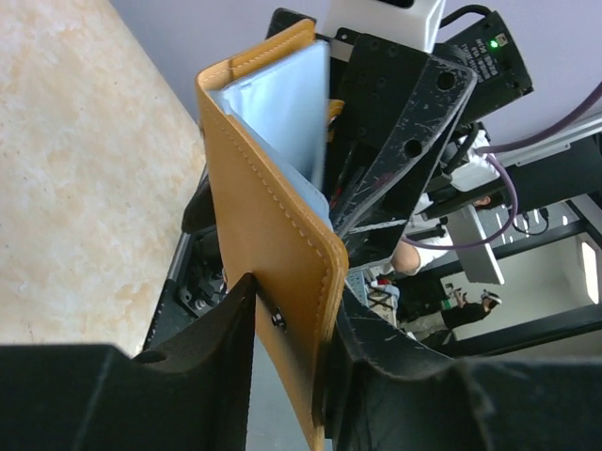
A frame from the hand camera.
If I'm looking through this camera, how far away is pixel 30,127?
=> 0.366 m
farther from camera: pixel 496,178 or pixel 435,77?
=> pixel 496,178
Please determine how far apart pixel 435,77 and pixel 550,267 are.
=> 5.059 m
